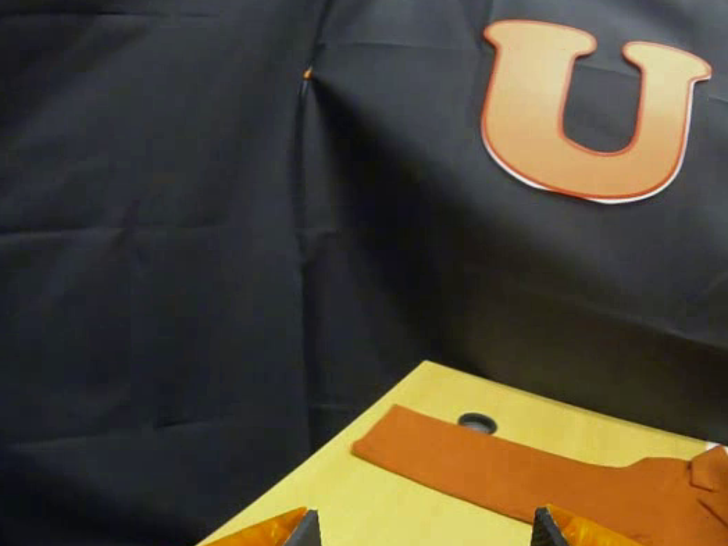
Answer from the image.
> Given pixel 427,40 and pixel 713,88, return the one farther from the camera.
Pixel 427,40.
> What depth would a depth sensor at the camera report for pixel 245,460? Give it in centimeters.
About 65.4 centimeters.
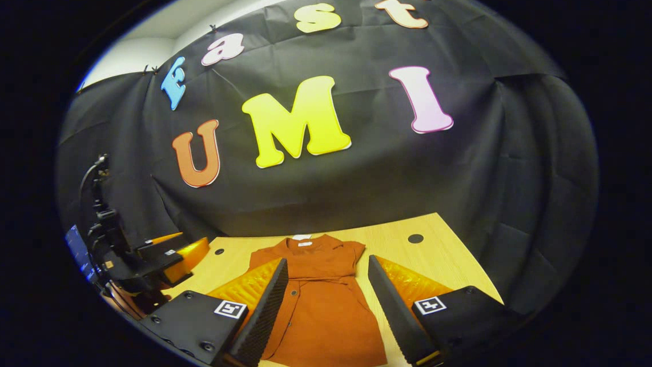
> What depth would a depth sensor at the camera report for pixel 334,45? Give it in centimeters.
About 53.3 centimeters.
